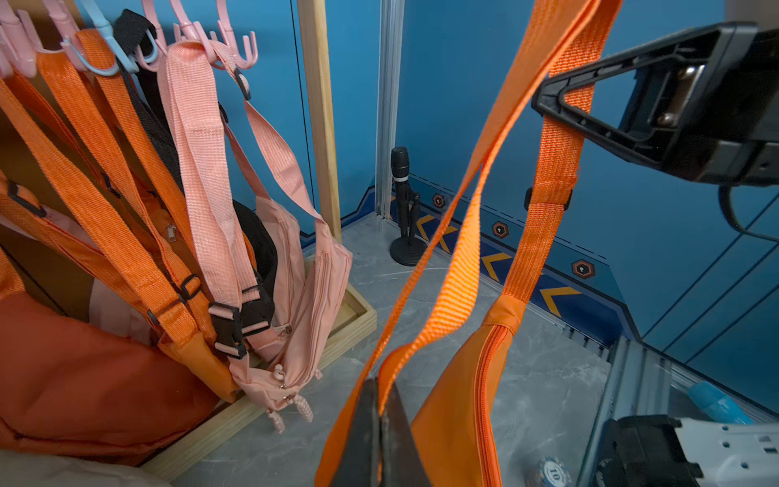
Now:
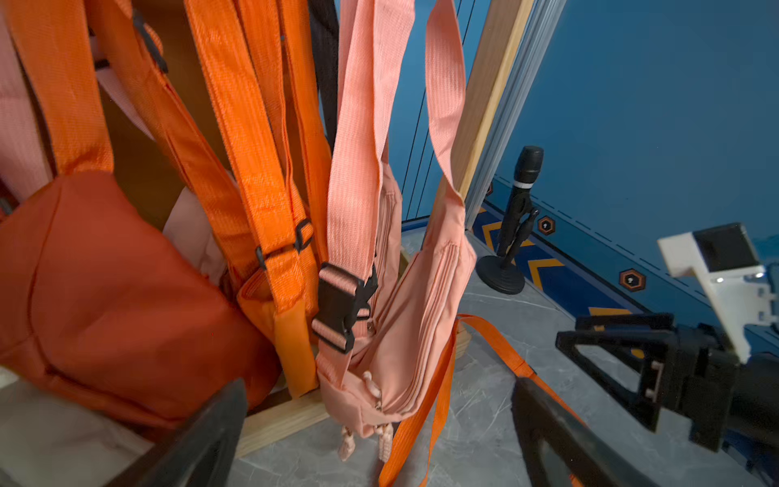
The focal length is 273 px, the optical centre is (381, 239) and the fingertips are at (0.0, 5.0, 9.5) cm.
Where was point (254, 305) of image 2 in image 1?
[167, 347]
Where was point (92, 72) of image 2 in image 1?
out of view
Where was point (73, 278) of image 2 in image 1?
[15, 371]
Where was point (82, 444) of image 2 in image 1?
[58, 475]
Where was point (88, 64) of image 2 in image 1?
out of view
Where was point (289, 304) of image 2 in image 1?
[186, 340]
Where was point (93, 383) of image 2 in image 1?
[53, 436]
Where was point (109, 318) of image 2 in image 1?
[53, 389]
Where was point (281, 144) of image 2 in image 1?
[152, 234]
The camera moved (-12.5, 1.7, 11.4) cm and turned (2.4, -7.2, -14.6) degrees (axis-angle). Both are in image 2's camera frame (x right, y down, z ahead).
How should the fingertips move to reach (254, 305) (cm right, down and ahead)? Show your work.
Same point in image 1: (167, 347)
Lens distortion: small
Corrected for the turn = (167, 347) rotated by (-2.4, 7.2, 14.6) degrees = (196, 301)
Disparity in x = 196 - 254 = -58 px
Pixels from centre = 196 - 381 = -185 px
Depth = (focal length × move right - pixels from centre × move ahead) / disparity = (273 × (-12.5) - (-185) × 11.4) / (-58) = (-3412.5 - (-2109)) / (-58) = -1303.5 / (-58) = 22.5 cm
Right of the camera ≈ -10.4 cm
Down from the camera ≈ 5.1 cm
From the fingertips = (right, down, depth) - fingertips = (-10.4, 5.1, 22.5) - (0.0, 5.0, 9.5) = (-10.4, 0.1, 13.0) cm
Between the fingers? no
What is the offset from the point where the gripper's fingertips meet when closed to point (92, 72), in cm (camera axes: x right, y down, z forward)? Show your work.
Same point in image 1: out of view, so can't triangulate
Depth ≈ 16.8 cm
Right of the camera ≈ -17.9 cm
Down from the camera ≈ -9.7 cm
From the fingertips = (right, down, depth) - fingertips = (-17.9, -9.7, 16.8) - (0.0, 5.0, 9.5) = (-17.9, -14.7, 7.3) cm
Between the fingers? no
